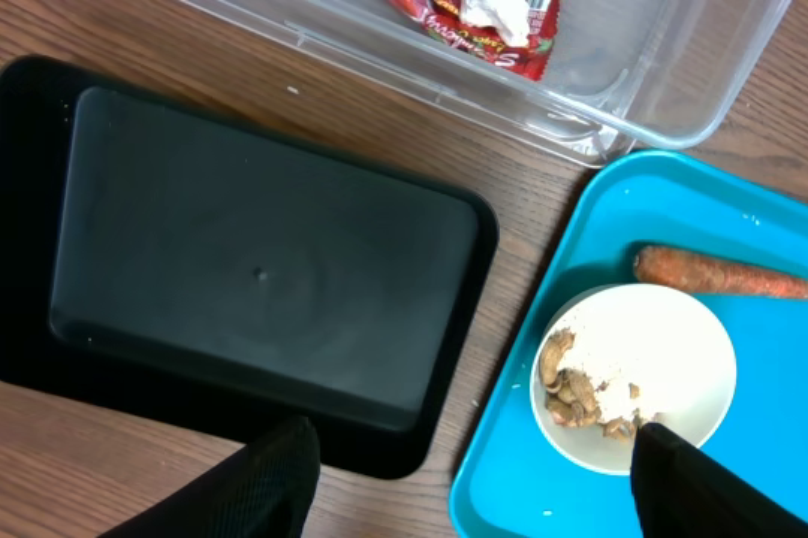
**How much should the hand move up or down, in its own frame, to line up with the red wrapper near (x=481, y=42)?**
Up: 6.8 centimeters

**Give the along-axis distance from the fingertip plane to the black tray near (x=241, y=278).**
Approx. 20.5 centimeters

**In this image, is the white bowl near (x=674, y=329) less than 45 centimeters from the tips of the fingers? (Y/N)**
Y

